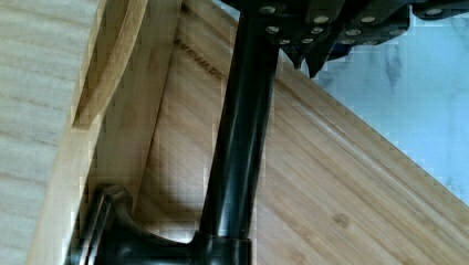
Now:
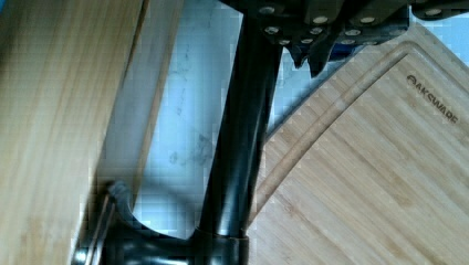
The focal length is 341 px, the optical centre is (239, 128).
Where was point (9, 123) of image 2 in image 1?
out of view
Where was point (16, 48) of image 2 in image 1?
out of view
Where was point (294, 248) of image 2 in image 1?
out of view
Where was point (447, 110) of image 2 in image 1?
[210, 66]
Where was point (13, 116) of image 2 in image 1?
out of view
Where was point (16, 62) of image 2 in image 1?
out of view
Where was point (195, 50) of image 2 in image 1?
out of view
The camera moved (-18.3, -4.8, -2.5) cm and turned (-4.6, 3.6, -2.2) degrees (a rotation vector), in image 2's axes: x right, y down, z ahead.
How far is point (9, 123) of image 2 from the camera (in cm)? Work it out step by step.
Same point in image 1: out of view, so can't triangulate
Depth ≈ 9.2 cm
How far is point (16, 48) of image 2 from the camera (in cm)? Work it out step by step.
Same point in image 1: out of view, so can't triangulate
Depth ≈ 9.3 cm
